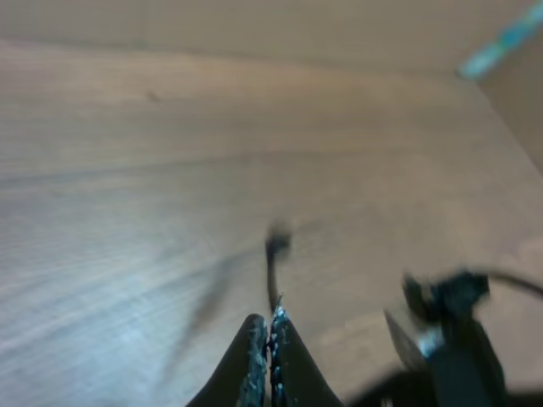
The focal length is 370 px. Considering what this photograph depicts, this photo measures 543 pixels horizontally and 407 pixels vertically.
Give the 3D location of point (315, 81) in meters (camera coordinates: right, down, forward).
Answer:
(0.065, -0.182, 0.550)

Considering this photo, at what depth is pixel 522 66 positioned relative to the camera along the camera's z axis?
0.742 meters

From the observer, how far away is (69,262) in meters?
0.291

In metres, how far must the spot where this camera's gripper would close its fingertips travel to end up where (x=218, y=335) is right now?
0.237

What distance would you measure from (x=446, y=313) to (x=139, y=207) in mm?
265

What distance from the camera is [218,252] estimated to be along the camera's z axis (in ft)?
1.151

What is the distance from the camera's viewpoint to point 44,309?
26.9 centimetres

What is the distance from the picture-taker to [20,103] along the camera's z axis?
33.7 centimetres

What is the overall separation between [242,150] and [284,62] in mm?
193

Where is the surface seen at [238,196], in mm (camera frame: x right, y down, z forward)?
(-35, -8, 392)

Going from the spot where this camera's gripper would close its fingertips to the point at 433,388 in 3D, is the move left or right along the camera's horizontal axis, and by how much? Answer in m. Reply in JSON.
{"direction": "right", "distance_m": 0.065}

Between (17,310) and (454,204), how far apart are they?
21.64 inches

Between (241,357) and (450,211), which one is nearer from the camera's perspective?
(241,357)

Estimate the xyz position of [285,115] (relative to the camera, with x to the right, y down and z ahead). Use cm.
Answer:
(1.9, -11.6, 48.5)

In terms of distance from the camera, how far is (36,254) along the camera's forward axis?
0.283 meters

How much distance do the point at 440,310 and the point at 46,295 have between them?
0.885 feet

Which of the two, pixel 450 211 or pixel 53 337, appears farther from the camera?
pixel 450 211

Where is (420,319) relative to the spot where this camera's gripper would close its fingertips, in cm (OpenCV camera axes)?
(8.0, 2.9, 10.1)

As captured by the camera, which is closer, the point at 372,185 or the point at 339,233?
the point at 339,233

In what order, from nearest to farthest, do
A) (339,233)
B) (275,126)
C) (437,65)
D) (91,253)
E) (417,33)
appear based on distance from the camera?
(91,253)
(339,233)
(275,126)
(417,33)
(437,65)

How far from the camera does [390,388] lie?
15.5cm

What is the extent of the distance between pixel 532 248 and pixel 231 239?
52.1 cm

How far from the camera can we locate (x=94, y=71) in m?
0.388

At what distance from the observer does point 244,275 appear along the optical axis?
1.151ft

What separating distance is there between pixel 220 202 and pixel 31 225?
0.164 m

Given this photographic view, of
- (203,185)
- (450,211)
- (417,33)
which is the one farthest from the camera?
(417,33)

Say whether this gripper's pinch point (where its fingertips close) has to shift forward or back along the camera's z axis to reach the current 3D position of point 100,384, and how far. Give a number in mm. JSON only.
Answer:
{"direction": "forward", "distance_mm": 166}
